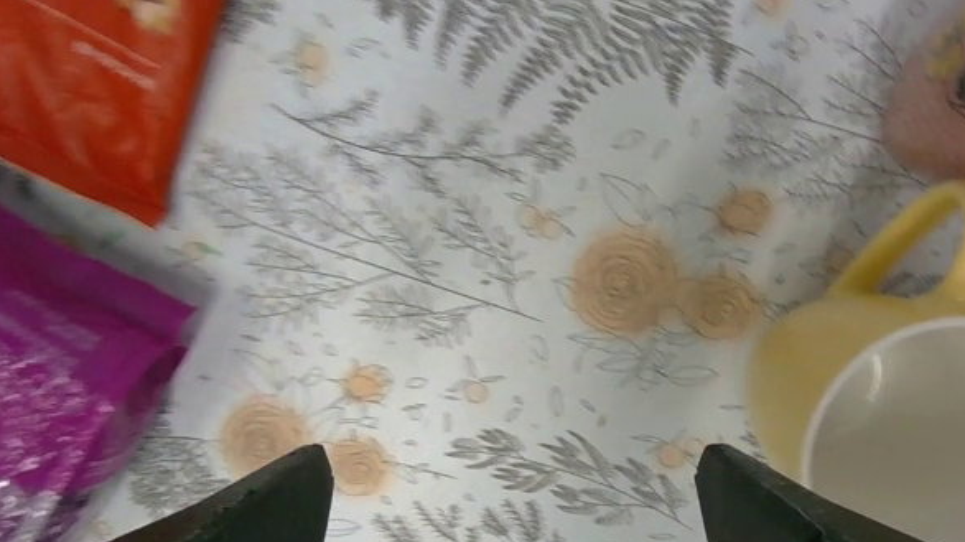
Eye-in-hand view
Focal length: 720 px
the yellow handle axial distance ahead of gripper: 8.6 centimeters
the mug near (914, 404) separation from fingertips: 20.3 centimeters
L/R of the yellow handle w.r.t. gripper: right
